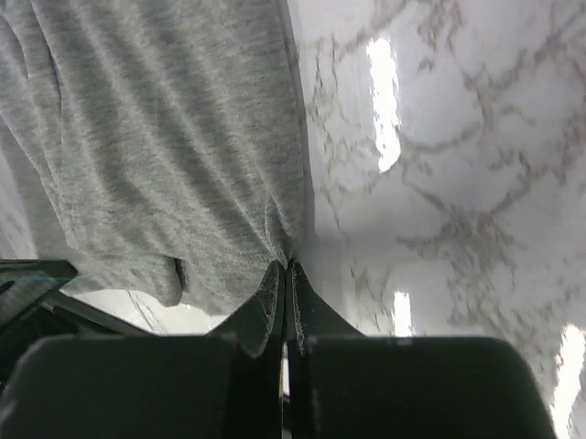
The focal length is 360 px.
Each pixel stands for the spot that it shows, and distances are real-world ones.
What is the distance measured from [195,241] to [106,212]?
0.183 ft

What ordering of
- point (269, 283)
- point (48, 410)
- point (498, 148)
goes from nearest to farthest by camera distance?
point (48, 410) → point (498, 148) → point (269, 283)

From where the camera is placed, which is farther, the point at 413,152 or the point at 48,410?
the point at 413,152

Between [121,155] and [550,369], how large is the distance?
7.79 inches

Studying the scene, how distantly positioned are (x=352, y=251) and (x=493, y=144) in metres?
0.060

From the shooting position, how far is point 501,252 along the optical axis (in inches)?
4.11

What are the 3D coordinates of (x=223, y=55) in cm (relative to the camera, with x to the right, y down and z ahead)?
(-2.4, -5.8, 12.4)

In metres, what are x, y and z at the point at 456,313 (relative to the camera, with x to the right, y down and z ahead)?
(0.057, 0.032, 0.122)

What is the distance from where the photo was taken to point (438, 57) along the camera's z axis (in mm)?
92

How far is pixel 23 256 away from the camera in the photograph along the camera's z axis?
395mm

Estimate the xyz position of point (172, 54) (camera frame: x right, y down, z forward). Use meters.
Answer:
(-0.046, -0.064, 0.137)

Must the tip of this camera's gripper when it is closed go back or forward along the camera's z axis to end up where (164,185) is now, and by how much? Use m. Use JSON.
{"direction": "forward", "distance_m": 0.025}

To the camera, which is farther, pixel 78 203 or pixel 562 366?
pixel 78 203

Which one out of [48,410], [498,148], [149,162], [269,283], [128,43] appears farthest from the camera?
[149,162]

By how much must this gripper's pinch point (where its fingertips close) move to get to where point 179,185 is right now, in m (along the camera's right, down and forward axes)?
(-0.050, -0.037, 0.017)

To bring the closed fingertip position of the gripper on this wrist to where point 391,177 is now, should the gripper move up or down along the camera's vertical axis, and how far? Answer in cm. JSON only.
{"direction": "up", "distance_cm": 3.4}

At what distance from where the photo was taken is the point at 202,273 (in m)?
0.192

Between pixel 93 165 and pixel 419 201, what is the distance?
162 mm

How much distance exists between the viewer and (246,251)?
0.164 m

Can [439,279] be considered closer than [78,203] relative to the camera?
Yes

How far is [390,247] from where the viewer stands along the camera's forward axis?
12.5 centimetres

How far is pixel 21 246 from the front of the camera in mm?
379

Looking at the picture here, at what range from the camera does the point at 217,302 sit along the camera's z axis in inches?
7.96

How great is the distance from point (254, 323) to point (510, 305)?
0.081 meters

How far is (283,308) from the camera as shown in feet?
0.311

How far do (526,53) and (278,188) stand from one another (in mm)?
83

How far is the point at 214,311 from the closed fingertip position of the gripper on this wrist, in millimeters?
82
